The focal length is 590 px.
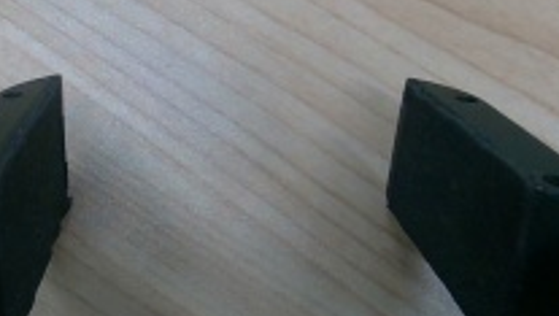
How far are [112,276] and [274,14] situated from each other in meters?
0.064

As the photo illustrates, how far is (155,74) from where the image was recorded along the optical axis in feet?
0.382

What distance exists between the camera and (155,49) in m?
0.119

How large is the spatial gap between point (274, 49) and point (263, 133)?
0.020 meters

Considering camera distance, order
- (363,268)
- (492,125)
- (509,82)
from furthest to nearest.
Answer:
(509,82) > (363,268) > (492,125)

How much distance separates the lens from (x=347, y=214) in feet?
0.364

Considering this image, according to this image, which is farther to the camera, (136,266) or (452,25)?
(452,25)

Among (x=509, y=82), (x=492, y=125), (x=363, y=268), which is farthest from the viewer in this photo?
(x=509, y=82)

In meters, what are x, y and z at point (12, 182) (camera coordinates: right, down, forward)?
(-0.032, 0.003, 0.067)

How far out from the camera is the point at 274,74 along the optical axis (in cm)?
12.1

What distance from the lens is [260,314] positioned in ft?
0.332

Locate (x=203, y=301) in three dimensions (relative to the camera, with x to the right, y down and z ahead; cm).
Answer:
(-1.3, 2.4, 10.0)

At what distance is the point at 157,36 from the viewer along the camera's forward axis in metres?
0.120

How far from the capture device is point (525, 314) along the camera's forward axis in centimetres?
7.5

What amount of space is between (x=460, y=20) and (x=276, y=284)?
0.071m

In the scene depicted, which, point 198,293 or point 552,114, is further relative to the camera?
point 552,114

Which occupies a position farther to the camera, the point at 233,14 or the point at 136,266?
the point at 233,14

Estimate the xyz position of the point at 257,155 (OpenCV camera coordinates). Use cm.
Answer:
(-0.5, -0.1, 11.3)

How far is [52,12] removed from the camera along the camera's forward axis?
11.8cm

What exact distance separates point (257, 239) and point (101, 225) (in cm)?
2.8

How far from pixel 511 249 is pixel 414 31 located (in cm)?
6.9

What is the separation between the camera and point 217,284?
0.334 feet

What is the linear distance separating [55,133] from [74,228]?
0.080 ft
